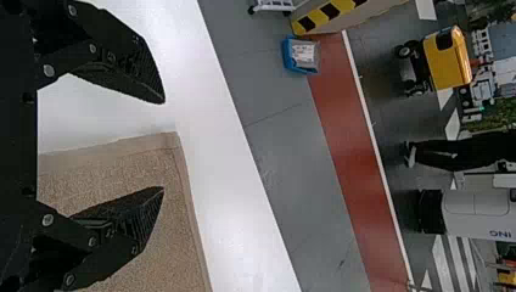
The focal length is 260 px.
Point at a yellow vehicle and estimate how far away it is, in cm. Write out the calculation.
Position in the image: (436, 55)
Edges: (427, 36), (441, 89)
Span in pixels = sqrt((441 - 427)^2 + (89 - 36)^2) = 55 px
Real span: about 73.8 cm
Depth = focal length * real span / span in pixels = 260 * 73.8 / 55 = 348.9 cm
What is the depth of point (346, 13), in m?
1.800
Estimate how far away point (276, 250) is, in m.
0.398
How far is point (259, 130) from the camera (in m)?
1.559
